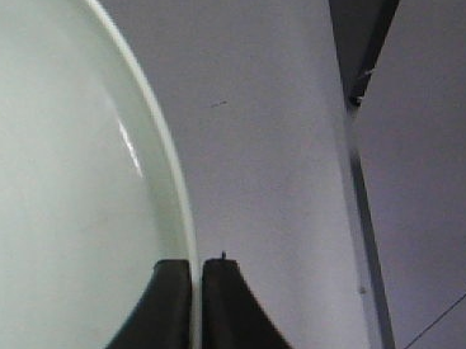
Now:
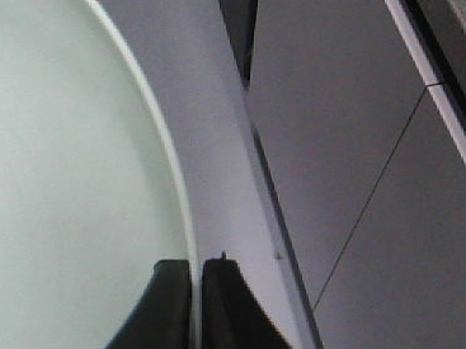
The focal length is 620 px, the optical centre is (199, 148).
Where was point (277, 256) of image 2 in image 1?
[361, 290]
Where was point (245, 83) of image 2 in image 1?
[348, 104]
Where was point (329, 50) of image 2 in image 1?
out of view
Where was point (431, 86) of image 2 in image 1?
out of view
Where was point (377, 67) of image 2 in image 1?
out of view
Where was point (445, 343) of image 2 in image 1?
out of view
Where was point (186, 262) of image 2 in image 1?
on the gripper
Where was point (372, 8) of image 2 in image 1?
out of view
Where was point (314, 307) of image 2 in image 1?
out of view
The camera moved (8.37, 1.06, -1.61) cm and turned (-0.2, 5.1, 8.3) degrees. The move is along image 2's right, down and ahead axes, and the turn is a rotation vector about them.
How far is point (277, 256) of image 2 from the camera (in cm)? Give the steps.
Match in image 1: (361, 290)
Lens distortion: small
With the camera's turn undone = (361, 290) rotated by (0.2, -5.1, -8.3) degrees = (321, 264)
Shift in x = 321 - 277 = 44 px
Pixels from centre = 321 - 199 = 122 px
Depth = (focal length × move right - pixels from centre × move ahead) / shift = (620 × 8.37 - 122 × (-1.61)) / 44 = (5189.4 - (-196.42)) / 44 = 5385.82 / 44 = 122.4 cm
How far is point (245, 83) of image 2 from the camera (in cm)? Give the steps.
Match in image 1: (348, 104)
Lens distortion: small
With the camera's turn undone = (348, 104) rotated by (0.2, -5.1, -8.3) degrees = (283, 86)
Shift in x = 283 - 245 = 38 px
Pixels from centre = 283 - 199 = 84 px
Depth = (focal length × move right - pixels from centre × move ahead) / shift = (620 × 8.37 - 84 × (-1.61)) / 38 = (5189.4 - (-135.24)) / 38 = 5324.64 / 38 = 140.1 cm
